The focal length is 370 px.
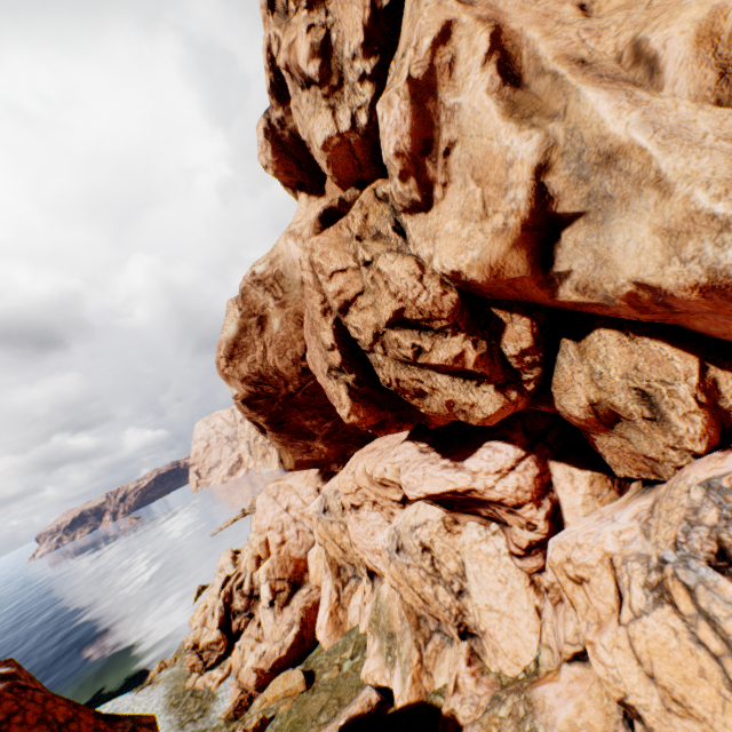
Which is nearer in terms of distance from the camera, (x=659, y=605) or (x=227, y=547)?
(x=659, y=605)

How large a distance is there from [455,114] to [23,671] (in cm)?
2040

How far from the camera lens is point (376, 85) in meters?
11.9

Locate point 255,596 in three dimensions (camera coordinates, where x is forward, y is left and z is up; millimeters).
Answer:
(34500, 10404, -21724)

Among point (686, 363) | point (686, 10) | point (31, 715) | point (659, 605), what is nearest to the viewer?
point (686, 10)

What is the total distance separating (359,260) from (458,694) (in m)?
17.9

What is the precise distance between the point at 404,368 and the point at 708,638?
27.8ft

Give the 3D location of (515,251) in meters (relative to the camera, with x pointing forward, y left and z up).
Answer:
(7.64, -3.11, 2.40)

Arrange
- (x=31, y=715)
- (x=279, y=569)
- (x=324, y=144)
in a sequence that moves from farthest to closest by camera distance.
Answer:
(x=279, y=569)
(x=324, y=144)
(x=31, y=715)

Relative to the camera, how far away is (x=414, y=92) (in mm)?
7855

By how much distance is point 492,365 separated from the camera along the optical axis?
32.9ft

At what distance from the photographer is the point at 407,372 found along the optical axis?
11.7 meters

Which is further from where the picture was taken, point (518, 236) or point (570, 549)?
point (570, 549)

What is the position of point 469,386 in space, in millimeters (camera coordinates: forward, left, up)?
(10664, -3016, -583)

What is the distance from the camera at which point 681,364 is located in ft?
25.5

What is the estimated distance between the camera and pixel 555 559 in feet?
31.8

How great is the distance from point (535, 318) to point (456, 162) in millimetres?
4273

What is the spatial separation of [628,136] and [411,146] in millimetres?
4386

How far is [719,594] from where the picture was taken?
19.3 ft

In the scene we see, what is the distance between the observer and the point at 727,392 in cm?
765

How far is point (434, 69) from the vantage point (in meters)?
7.85

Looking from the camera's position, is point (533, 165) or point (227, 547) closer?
point (533, 165)

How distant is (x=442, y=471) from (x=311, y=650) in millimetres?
21548
